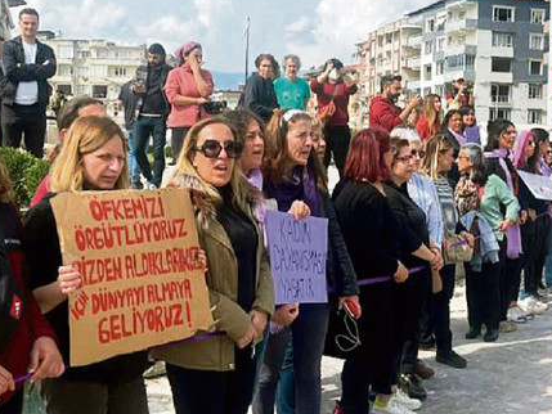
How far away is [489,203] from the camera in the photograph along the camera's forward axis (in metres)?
8.74

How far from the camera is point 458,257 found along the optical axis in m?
7.66

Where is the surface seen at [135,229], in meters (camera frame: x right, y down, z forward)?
(-0.63, 0.10, 3.74)

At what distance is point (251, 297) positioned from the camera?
4.32 meters

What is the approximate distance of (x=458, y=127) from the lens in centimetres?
1028

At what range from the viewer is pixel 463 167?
8.87 metres

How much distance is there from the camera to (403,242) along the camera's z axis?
20.2 feet

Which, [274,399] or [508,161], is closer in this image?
[274,399]

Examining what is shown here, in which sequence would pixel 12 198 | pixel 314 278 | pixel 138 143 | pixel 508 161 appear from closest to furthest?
pixel 12 198, pixel 314 278, pixel 508 161, pixel 138 143

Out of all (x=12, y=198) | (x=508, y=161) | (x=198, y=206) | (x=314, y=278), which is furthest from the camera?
(x=508, y=161)

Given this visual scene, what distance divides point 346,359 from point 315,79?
21.0 ft

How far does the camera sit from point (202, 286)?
13.1 feet

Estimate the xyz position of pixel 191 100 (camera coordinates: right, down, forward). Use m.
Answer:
(-1.07, -1.34, 10.41)

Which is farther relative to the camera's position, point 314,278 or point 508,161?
point 508,161

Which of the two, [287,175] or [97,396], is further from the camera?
[287,175]

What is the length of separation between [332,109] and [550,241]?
357 centimetres

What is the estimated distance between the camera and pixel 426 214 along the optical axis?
7.16 m

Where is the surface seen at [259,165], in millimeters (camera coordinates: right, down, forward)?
(-102, -258, 5075)

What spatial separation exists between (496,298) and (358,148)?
12.1ft

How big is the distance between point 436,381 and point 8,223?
502 cm

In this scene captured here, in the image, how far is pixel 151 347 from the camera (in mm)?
3848

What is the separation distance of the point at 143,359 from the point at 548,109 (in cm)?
8053

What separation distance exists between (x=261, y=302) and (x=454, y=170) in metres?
6.43
